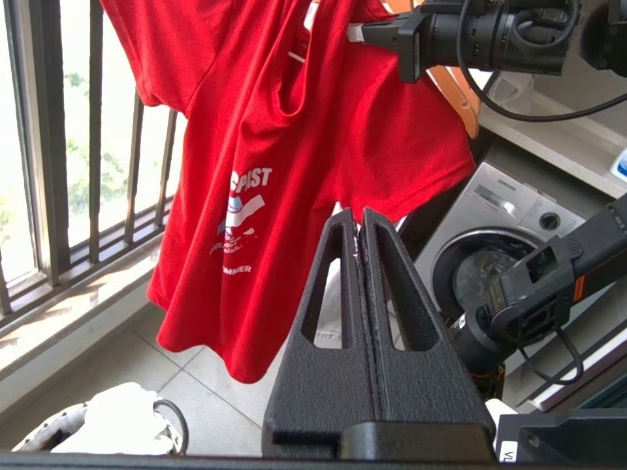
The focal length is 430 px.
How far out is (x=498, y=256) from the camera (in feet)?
4.864

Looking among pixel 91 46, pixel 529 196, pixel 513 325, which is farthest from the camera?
pixel 529 196

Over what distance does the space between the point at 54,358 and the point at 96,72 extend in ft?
2.561

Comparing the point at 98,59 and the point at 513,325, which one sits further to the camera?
the point at 98,59

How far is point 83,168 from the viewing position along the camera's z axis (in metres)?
1.052

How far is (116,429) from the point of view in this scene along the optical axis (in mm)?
924

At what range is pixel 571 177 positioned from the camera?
1.397 meters

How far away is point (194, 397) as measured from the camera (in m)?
1.362

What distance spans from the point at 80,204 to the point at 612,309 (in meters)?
1.759

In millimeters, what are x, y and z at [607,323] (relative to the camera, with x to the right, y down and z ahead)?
(1060, 319, 1518)

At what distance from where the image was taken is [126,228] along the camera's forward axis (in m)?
1.273

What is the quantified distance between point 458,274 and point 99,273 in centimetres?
119.0

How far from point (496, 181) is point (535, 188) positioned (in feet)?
0.398

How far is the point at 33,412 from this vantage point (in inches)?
47.58

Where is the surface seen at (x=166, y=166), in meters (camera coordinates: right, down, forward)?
(-0.438, -0.204, 1.277)

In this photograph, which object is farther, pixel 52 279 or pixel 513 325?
pixel 52 279

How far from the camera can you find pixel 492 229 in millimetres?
1457

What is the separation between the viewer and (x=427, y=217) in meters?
1.633

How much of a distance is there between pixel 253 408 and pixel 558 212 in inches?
45.52

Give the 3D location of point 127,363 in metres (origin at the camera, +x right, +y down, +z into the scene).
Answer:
(-0.606, 0.419, 1.386)

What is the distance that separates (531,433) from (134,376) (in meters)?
1.345

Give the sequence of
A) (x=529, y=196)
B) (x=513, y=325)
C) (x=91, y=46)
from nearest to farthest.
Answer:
1. (x=513, y=325)
2. (x=91, y=46)
3. (x=529, y=196)
